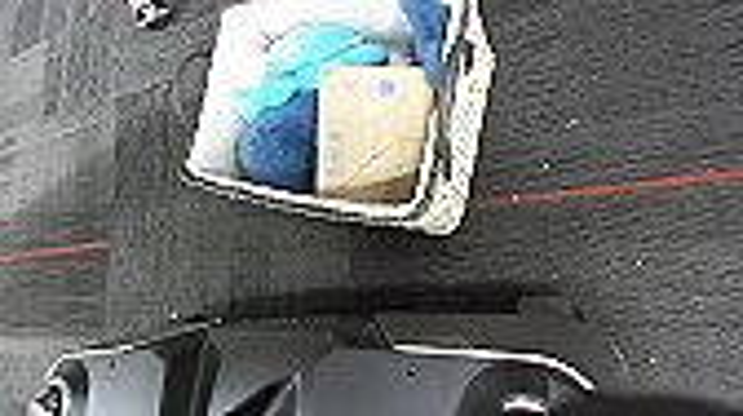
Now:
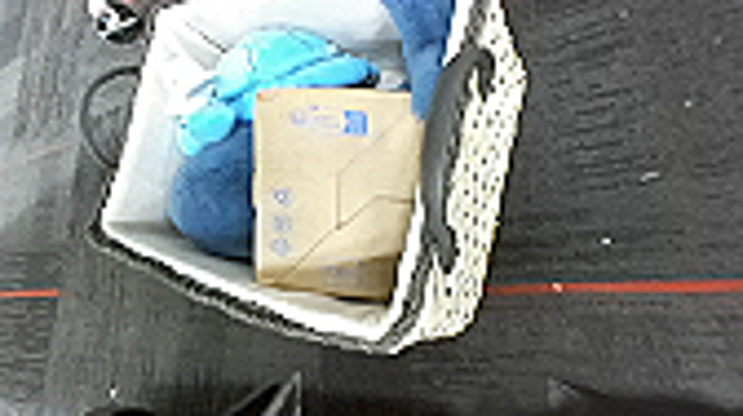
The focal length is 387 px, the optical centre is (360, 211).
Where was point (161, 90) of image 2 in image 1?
[228, 69]
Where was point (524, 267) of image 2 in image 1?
[493, 188]
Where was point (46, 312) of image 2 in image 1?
[96, 262]
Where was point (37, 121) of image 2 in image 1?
[69, 99]
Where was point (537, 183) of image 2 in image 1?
[501, 131]
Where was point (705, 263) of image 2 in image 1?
[603, 176]
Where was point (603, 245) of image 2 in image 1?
[544, 169]
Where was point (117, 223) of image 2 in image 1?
[200, 167]
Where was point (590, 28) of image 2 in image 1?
[537, 25]
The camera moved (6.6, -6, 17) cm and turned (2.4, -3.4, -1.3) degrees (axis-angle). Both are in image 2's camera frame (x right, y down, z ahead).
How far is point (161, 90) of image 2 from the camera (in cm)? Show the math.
In image 1: (228, 69)
Lens distortion: small
Without the rotation = (228, 69) rotated by (-2.4, 3.4, 1.3) degrees = (258, 87)
Parallax in x = 258 - 161 = 97 px
Pixels from centre = 258 - 360 = -102 px
Depth = (focal length * move right - pixels from centre * move ahead) / parallax = (387 * 6.6 - (-102) * 17) / 97 = (2554.2 - (-1734)) / 97 = 4288.2 / 97 = 44.2 cm
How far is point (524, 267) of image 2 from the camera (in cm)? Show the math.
In image 1: (493, 188)
Lens distortion: small
Without the rotation = (493, 188) rotated by (-2.4, 3.4, 1.3) degrees = (519, 207)
Parallax in y = 207 - 267 = -60 px
Pixels from centre = 207 - 211 = -4 px
Depth = (focal length * move down - pixels from centre * move ahead) / parallax = (387 * (-6) - (-4) * 17) / (-60) = (-2322 - (-68)) / (-60) = -2254 / (-60) = 37.6 cm
